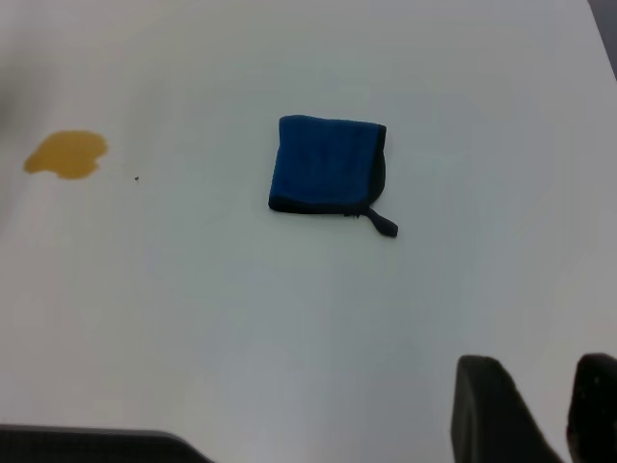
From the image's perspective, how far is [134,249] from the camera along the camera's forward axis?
1.775ft

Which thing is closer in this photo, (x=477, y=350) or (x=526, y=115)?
(x=477, y=350)

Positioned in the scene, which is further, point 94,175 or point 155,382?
point 94,175

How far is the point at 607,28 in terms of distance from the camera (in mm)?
713

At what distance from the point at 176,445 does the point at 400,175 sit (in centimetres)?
32.4

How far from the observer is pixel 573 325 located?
504 mm

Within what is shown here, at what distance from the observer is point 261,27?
70.1 centimetres

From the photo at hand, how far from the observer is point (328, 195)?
555 millimetres

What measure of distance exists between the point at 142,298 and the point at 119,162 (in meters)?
0.157

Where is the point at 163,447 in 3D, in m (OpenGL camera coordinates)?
(-0.106, -0.160, -0.450)

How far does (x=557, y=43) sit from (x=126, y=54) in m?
0.499

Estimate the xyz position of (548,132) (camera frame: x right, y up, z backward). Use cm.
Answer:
(25.6, 10.9, -61.9)

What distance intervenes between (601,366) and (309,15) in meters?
0.667

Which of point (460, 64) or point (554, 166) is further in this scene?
point (460, 64)

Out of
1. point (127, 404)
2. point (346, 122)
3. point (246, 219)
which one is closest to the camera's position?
point (127, 404)

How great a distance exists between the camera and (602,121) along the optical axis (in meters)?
0.628

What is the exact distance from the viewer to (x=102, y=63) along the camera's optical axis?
66.7 cm

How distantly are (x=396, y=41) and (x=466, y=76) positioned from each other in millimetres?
92

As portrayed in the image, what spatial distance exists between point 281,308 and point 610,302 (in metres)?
0.287

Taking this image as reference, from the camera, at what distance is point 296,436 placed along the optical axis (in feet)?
1.490

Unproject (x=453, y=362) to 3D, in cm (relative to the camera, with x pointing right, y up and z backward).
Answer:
(12.4, -10.4, -48.5)

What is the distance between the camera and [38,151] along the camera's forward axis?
23.61 inches

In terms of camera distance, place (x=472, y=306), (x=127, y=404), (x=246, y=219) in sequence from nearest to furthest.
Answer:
(x=127, y=404), (x=472, y=306), (x=246, y=219)
